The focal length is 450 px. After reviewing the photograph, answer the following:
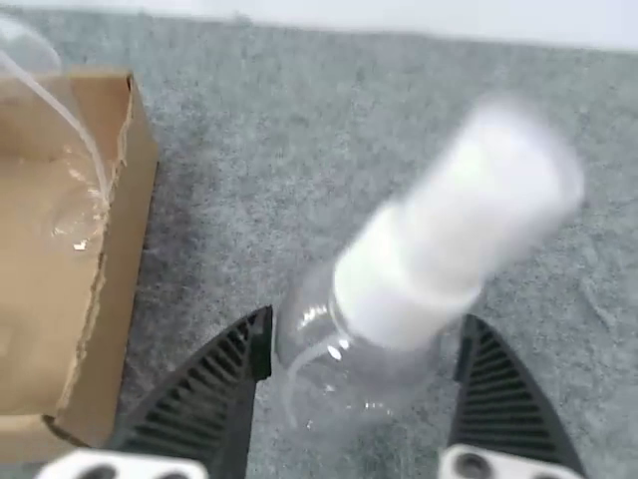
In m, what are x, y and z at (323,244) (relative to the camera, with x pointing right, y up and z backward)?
(0.004, -0.004, -0.217)

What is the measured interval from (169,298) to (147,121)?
0.290 ft

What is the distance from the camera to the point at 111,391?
0.169m

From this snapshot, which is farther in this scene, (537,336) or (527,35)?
(527,35)

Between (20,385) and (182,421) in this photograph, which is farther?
(20,385)

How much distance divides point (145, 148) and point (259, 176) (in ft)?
0.187

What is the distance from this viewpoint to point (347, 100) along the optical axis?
27.2cm

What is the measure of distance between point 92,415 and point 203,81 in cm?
19.6

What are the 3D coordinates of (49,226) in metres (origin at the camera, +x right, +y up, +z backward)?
(-0.125, 0.005, -0.215)

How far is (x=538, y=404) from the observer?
8.7 centimetres

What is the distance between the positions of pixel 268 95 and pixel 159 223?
4.10 inches

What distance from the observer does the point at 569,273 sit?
8.54 inches

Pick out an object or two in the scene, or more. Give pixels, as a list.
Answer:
- box (111,279)
- capped bottle (329,375)

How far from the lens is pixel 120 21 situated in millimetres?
301

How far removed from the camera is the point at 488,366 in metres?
0.101

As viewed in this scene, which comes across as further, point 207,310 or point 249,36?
point 249,36

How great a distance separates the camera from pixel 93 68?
10.94 inches

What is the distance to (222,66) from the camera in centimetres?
28.2
